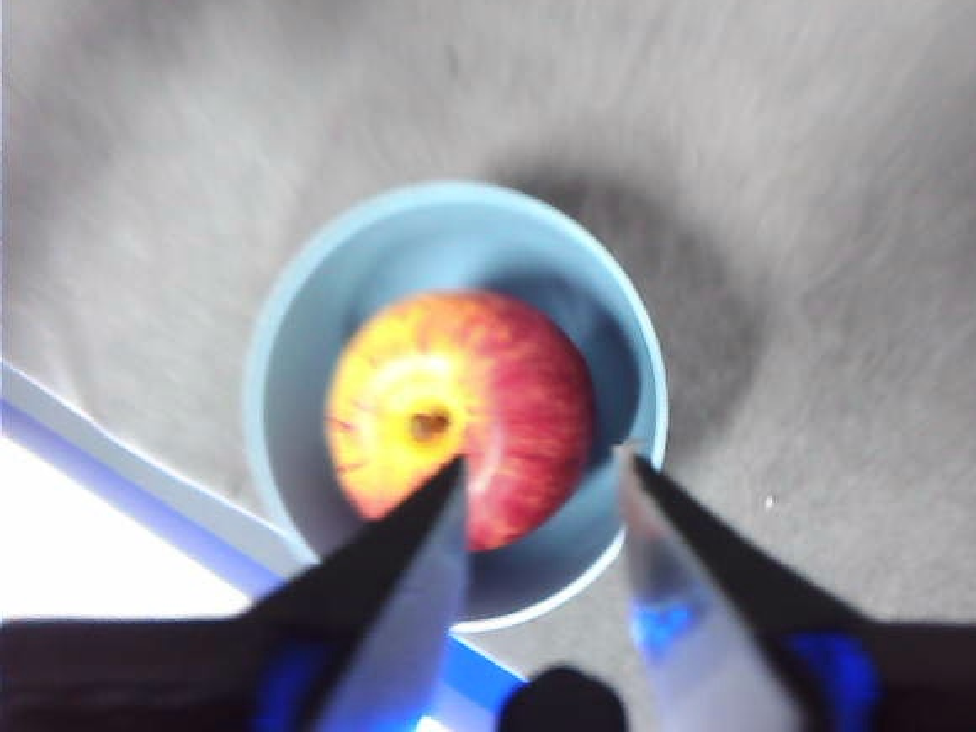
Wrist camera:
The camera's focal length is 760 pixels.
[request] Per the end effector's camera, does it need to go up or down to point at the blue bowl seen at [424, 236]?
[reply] up
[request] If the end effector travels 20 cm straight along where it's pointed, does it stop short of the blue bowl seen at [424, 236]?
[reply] nope
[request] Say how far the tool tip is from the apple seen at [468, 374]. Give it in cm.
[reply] 6.2 cm
